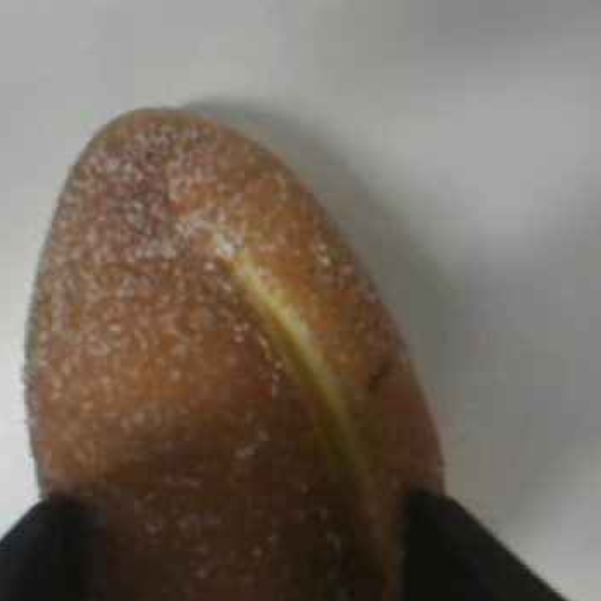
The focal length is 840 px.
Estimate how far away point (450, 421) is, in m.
0.173
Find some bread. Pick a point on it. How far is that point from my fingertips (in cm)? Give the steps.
Where the fingertips would meet: at (240, 559), depth ≈ 12.1 cm
Bread: at (229, 433), depth ≈ 11.1 cm
Forward = object depth − fingertip depth = 11.1 − 12.1 = -1.0 cm
Right of the fingertips ≈ -0.1 cm
Down from the fingertips ≈ -1.9 cm
Total distance = √(forward² + right² + down²) = √((-1.0)² + (-0.1)² + (-1.9)²) = 2.1 cm
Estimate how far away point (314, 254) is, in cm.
11.3
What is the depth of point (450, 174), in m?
0.164
